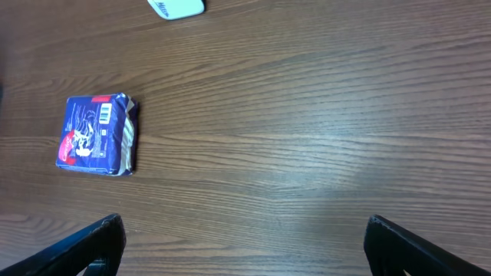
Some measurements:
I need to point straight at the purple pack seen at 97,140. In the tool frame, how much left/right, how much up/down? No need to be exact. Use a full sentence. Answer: Aligning the claw with the purple pack seen at 97,140 in the gripper's own frame takes 23 centimetres left and 10 centimetres down.
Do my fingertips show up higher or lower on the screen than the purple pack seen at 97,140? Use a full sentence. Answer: The fingertips are lower in the image.
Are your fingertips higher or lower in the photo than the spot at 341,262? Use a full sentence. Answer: The fingertips are higher in the photo.
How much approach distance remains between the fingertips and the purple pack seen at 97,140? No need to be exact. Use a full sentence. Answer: The purple pack seen at 97,140 lies ahead of the gripper tips, along the gripper axis, by 28 centimetres.
